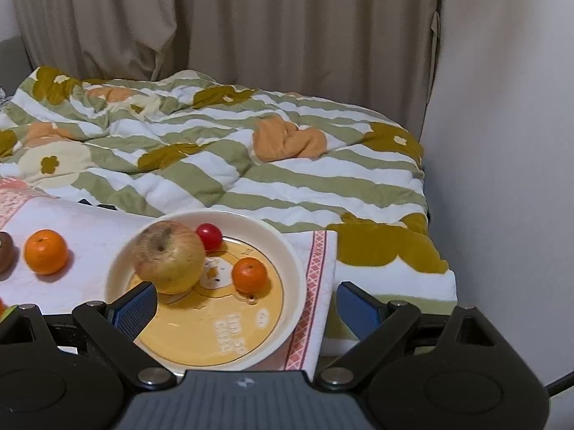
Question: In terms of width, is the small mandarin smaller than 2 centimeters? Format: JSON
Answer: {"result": false}

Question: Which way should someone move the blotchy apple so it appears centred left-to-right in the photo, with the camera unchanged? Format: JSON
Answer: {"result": "right"}

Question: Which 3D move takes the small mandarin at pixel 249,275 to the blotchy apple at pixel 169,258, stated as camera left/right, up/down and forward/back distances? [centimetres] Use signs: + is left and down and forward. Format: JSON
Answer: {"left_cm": 7.3, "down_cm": -2.0, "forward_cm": -2.6}

